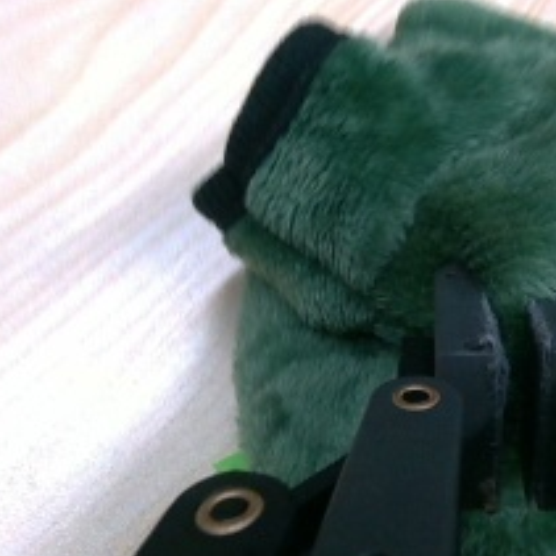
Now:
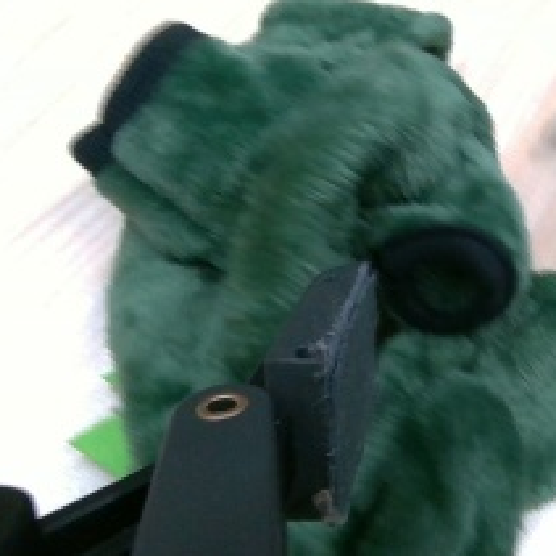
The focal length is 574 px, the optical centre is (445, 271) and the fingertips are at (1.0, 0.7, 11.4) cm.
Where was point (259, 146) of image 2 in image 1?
[437, 190]
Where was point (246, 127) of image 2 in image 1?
[410, 156]
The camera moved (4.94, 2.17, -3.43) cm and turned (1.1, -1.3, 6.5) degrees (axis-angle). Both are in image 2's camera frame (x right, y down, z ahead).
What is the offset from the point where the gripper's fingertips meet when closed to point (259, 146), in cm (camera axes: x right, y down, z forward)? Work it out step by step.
In image 1: (437, 190)
Lens distortion: small
With the camera's turn undone = (437, 190) rotated by (-1.1, 1.3, -6.5) degrees = (442, 202)
Disparity in x = 442 - 259 = 183 px
Pixels from centre = 442 - 445 = -3 px
Depth = (focal length · move right - pixels from centre · move ahead) / disparity = (574 · 4.94 - (-3) · (-3.43)) / 183 = (2835.56 - 10.29) / 183 = 2825.27 / 183 = 15.4 cm
Right of the camera = (x - centre x) · depth / focal length = (259 - 445) · 15.4 / 574 = -5.0 cm
Down from the camera = (y - centre y) · depth / focal length = (146 - 271) · 15.4 / 574 = -3.4 cm
Offset = (right, down, depth) - fingertips = (-5.0, -3.4, 15.4) - (1.0, 0.7, 11.4) = (-6.0, -4.1, 4.0) cm
Would closing now pinch that exact spot? no
